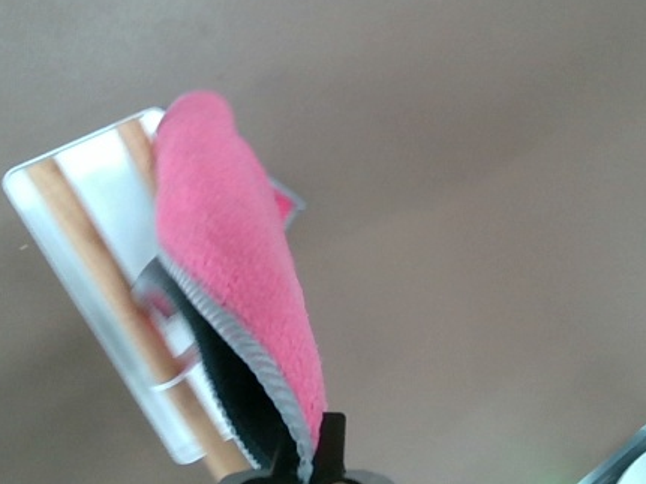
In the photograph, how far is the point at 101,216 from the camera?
0.38 metres

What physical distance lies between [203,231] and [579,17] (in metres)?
0.46

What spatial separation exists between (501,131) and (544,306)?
17.2 centimetres

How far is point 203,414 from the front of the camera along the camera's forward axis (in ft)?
1.33

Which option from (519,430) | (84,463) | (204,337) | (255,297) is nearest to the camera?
(255,297)

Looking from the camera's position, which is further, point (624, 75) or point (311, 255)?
point (624, 75)

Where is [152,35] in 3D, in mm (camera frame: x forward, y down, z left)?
(373, -133, 109)

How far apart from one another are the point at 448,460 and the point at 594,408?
0.18m

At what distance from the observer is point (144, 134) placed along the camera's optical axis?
11.38 inches

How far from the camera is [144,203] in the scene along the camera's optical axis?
38.7 centimetres

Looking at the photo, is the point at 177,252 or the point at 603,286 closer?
the point at 177,252

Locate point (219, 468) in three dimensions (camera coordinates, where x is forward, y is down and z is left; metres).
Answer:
(0.413, 0.158, 0.072)

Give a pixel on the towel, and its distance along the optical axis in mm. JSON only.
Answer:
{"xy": [242, 250], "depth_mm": 152}

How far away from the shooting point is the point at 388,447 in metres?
0.50

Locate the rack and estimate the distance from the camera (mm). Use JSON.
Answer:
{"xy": [92, 236], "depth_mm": 376}

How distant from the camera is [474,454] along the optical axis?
21.08 inches

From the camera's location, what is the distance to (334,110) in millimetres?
425

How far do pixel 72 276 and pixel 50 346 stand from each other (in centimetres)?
4.9

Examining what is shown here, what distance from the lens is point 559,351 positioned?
551 mm
